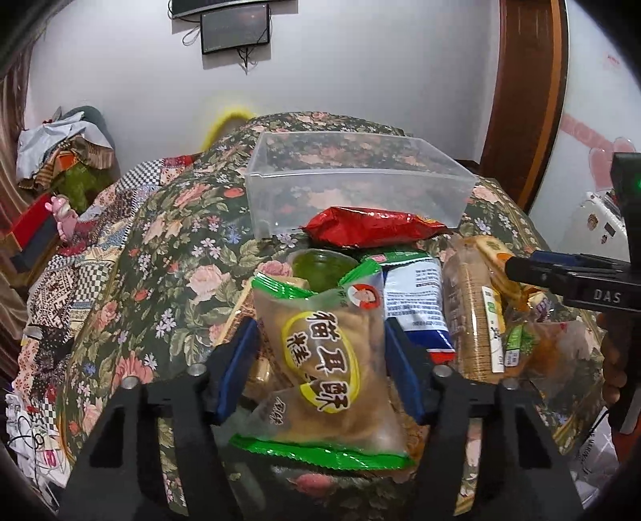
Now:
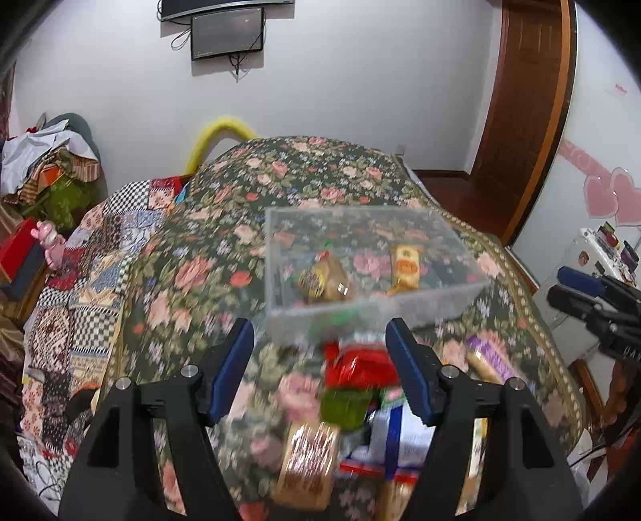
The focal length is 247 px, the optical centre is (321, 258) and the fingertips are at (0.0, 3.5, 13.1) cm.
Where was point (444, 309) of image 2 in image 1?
[437, 211]
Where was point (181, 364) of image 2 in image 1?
[164, 265]
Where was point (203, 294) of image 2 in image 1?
[197, 206]
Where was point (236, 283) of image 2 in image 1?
[230, 195]
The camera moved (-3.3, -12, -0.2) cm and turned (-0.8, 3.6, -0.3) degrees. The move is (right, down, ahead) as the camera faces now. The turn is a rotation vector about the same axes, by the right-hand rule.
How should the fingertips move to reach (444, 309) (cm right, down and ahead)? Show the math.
In image 1: (437, 211)
Lens distortion: too large to triangulate
Estimated depth ≈ 26.2 cm
Right of the camera ≈ 14.6 cm
Down from the camera ≈ 6.0 cm
From the fingertips = (right, down, depth) − fingertips = (14.6, 6.0, 26.2) − (0.0, 3.5, 13.1) = (14.6, 2.5, 13.1) cm
Between the fingers? no
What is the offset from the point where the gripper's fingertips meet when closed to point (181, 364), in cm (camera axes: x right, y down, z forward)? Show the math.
In image 1: (164, 265)
Lens distortion: too large to triangulate
Estimated depth ≈ 22.9 cm
Right of the camera ≈ -15.9 cm
Down from the camera ≈ 12.0 cm
From the fingertips = (right, down, depth) − fingertips = (-15.9, 12.0, 22.9) − (0.0, 3.5, 13.1) = (-15.9, 8.5, 9.8) cm
Between the fingers? no
